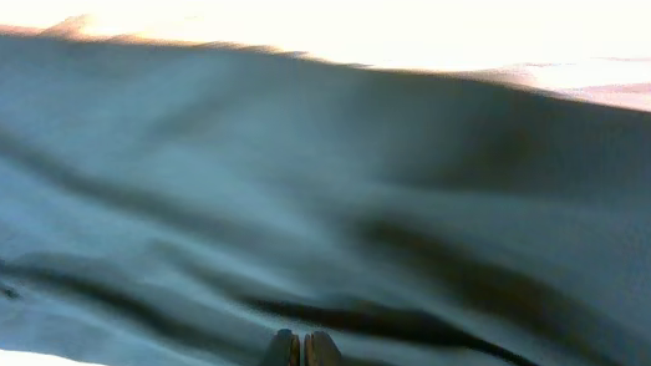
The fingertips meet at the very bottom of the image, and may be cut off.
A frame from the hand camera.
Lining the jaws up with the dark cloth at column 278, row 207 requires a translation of 0.01 meters left and 0.00 meters up.
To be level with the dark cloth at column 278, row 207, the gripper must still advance 0.08 meters.
